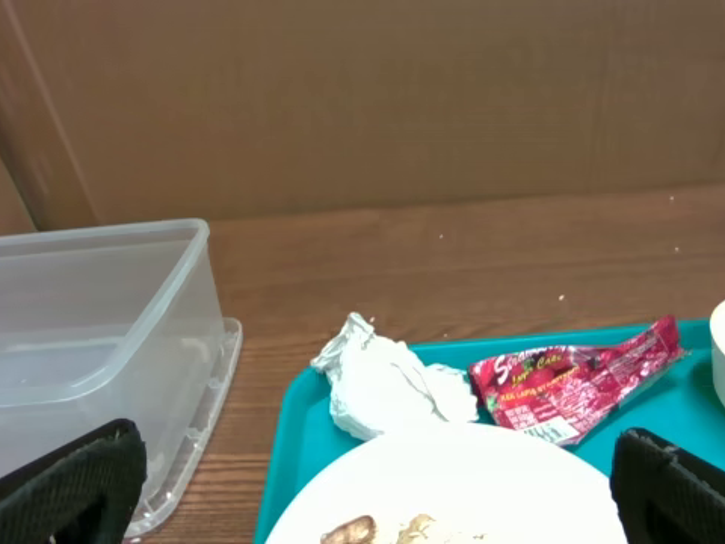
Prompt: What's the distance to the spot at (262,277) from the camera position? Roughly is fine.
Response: about 51 centimetres

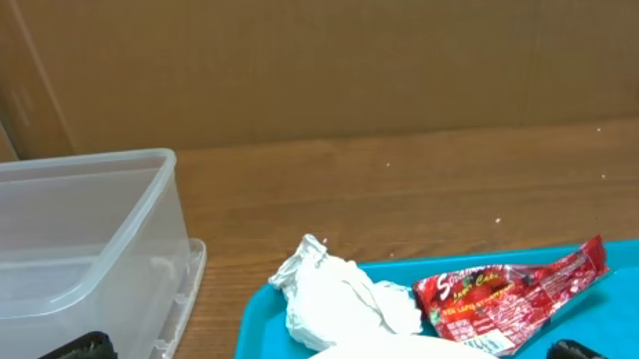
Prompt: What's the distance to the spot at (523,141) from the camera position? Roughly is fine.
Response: about 55 centimetres

